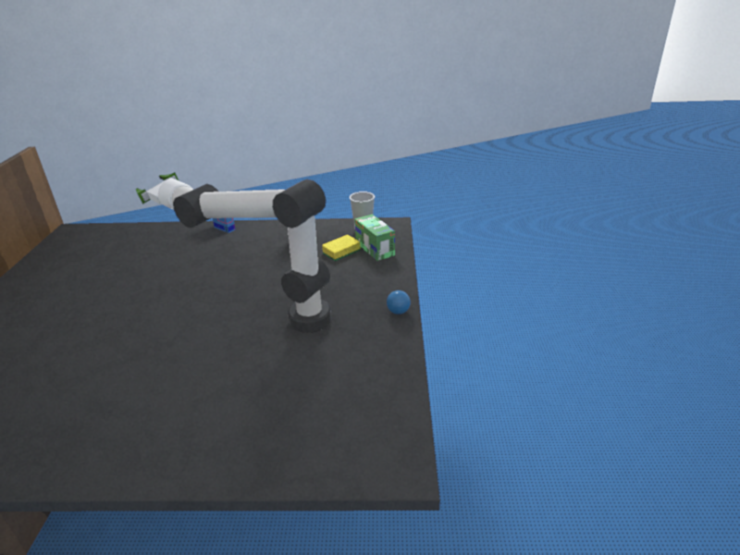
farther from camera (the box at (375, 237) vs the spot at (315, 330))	box at (375, 237)
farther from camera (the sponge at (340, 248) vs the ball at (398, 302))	sponge
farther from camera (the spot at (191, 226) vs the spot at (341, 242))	spot at (341, 242)
